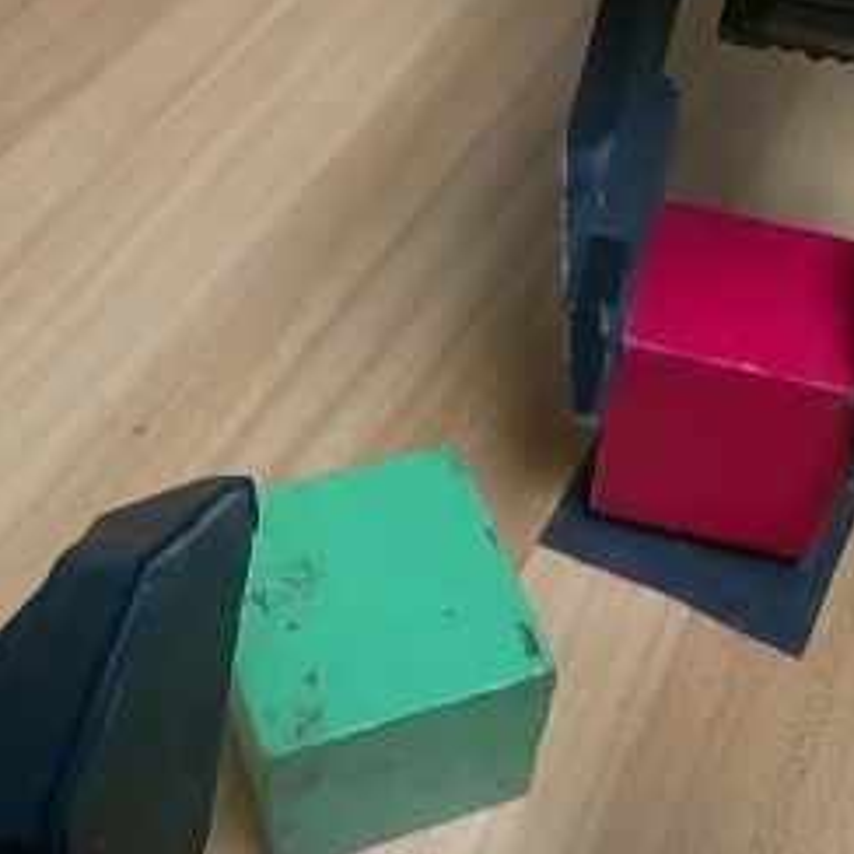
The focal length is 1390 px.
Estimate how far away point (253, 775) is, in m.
0.184
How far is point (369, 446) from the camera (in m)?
0.250
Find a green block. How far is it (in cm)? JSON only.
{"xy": [393, 673], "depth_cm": 17.9}
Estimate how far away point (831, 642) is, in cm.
23.3
